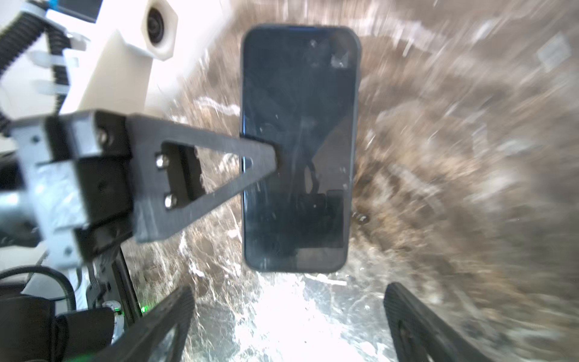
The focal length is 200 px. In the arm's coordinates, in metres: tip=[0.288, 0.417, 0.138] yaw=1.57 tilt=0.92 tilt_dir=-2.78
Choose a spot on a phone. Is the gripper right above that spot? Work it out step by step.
Phone: at (300, 63)
Going straight down, the gripper lands at: (341, 278)
Gap right in the image ≈ 0.015 m (measured parallel to the ground, though from here the point appears left of the landing spot)
Gap up in the image ≈ 0.118 m
Image right, in the arm's axes = (cos(yaw), sin(yaw)) = (cos(1.57), sin(1.57)) = (0.001, 1.000)
Image up, in the arm's axes = (-sin(yaw), cos(yaw)) = (-1.000, 0.001)
Move = gap right × image right + gap up × image up = 0.015 × (0.001, 1.000) + 0.118 × (-1.000, 0.001) = (-0.118, 0.015) m
Target = tip + move = (0.288, 0.417) + (-0.118, 0.015) = (0.170, 0.432) m
Distance to move = √((-0.118)² + 0.015²) = 0.119 m
Lined up (within 0.02 m)? 0.119 ≥ 0.02, so no
